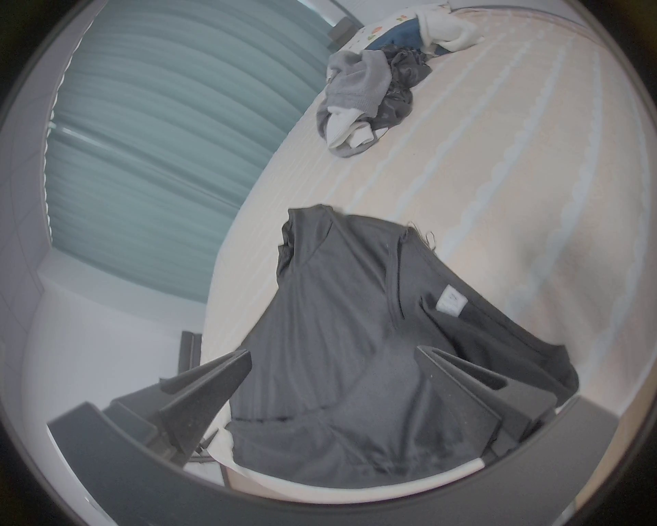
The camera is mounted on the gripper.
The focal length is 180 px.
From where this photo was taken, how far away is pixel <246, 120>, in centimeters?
101.1
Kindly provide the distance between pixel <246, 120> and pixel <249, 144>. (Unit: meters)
0.185
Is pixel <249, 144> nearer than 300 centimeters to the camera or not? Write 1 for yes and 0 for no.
1
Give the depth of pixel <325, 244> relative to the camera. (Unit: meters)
0.270
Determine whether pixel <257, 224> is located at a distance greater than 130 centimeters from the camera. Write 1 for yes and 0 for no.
0
